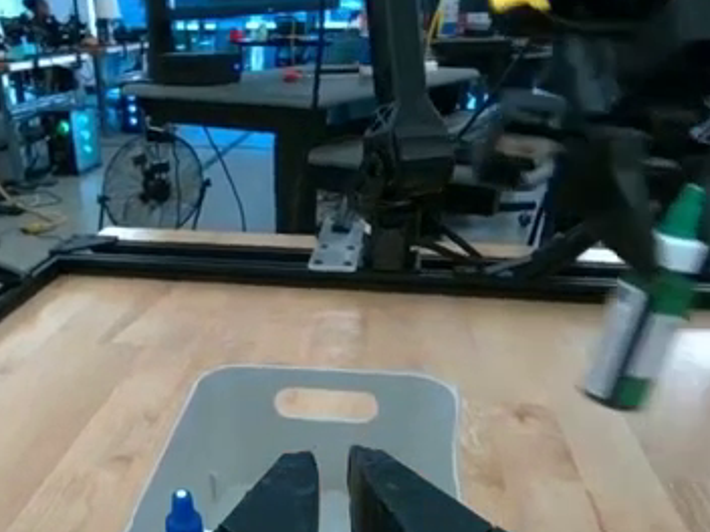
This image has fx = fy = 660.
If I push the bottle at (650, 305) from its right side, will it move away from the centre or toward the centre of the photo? toward the centre
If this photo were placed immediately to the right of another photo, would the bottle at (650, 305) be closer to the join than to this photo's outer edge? no
